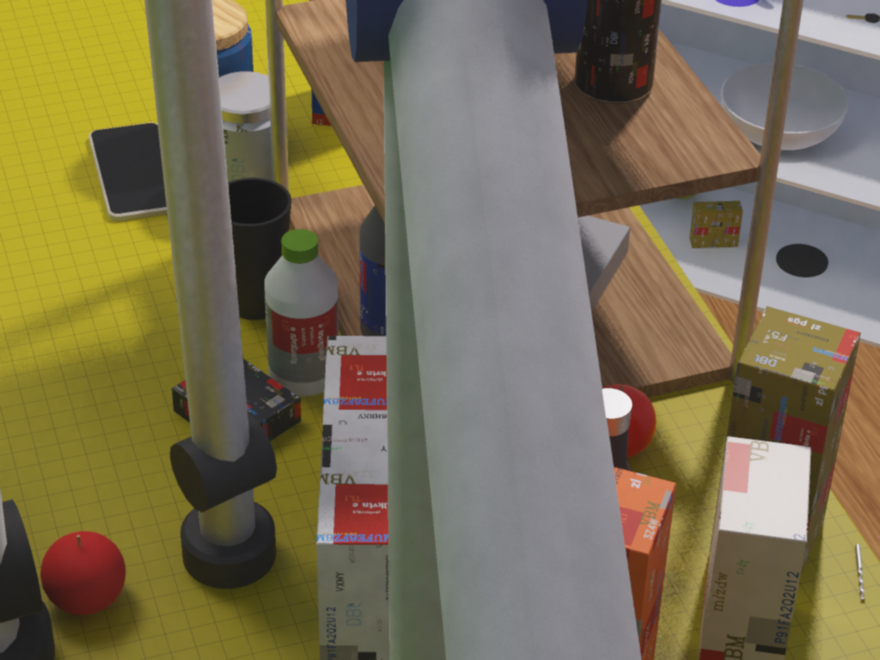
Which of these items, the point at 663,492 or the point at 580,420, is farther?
the point at 663,492

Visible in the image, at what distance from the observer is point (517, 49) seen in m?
0.919

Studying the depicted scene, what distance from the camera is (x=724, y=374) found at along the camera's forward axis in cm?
178.2

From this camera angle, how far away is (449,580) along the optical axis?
806 mm

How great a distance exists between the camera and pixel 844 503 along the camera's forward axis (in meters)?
2.989

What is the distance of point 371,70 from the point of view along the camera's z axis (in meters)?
1.740

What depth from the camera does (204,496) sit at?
151.9 centimetres

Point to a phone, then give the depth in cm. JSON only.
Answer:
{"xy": [130, 170], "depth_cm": 199.4}

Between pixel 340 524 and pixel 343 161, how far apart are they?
673 millimetres

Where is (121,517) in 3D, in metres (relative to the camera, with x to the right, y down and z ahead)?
(-0.254, 0.150, 1.646)

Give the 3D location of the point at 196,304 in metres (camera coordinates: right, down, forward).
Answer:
(-0.169, -0.018, 1.432)

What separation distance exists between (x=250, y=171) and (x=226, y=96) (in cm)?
7.4

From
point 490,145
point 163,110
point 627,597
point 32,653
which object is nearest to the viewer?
point 627,597

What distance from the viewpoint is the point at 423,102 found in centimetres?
91.2

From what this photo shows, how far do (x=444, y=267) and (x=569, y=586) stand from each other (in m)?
0.156

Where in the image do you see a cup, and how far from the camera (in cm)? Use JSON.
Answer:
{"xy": [256, 237], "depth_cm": 176.7}

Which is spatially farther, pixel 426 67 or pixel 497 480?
pixel 426 67

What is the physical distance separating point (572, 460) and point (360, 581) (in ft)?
2.112

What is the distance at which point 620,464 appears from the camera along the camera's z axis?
143.6 centimetres
